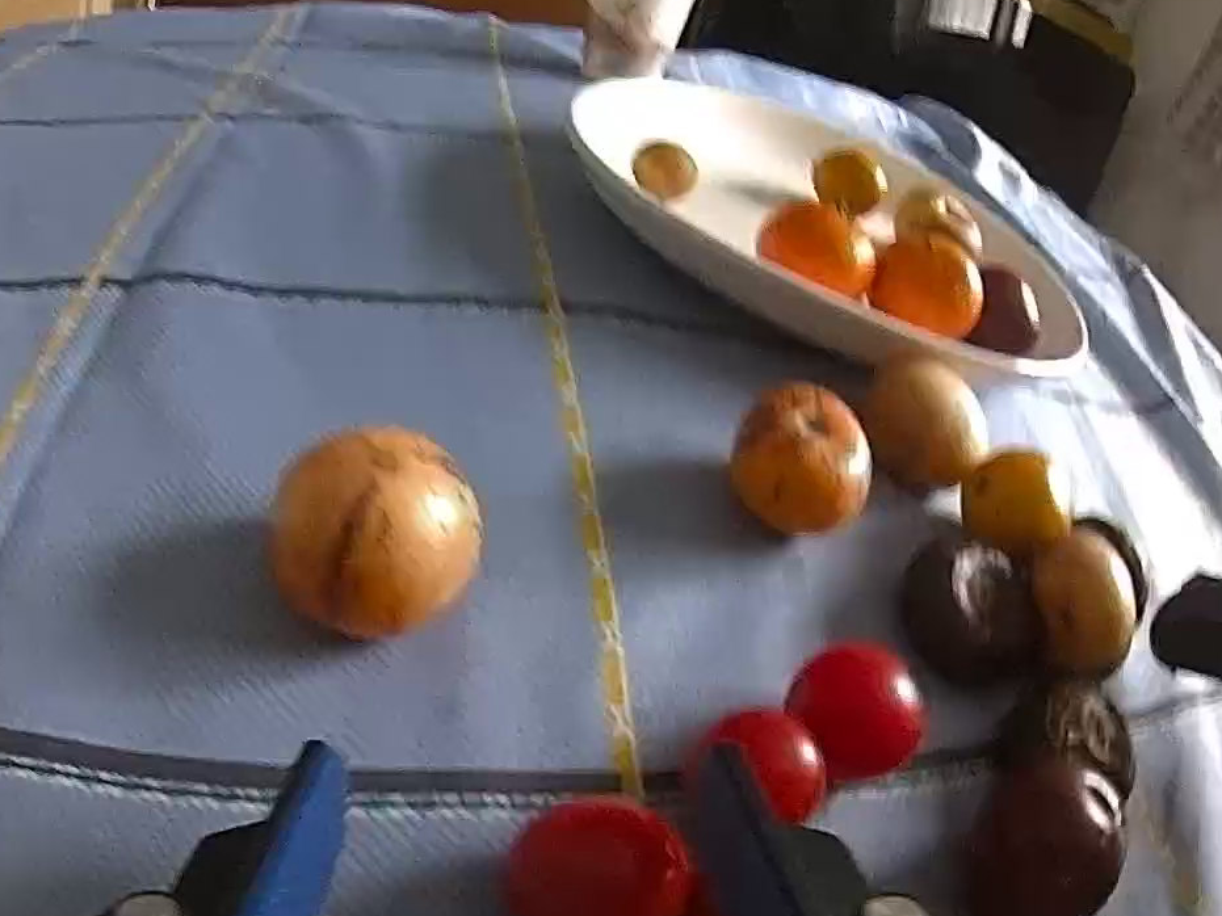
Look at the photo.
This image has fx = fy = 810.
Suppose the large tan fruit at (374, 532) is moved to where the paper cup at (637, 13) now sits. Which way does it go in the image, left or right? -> right
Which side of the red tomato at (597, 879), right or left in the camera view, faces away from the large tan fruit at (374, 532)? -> right
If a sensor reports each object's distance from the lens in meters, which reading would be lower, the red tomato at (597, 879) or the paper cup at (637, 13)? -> the red tomato
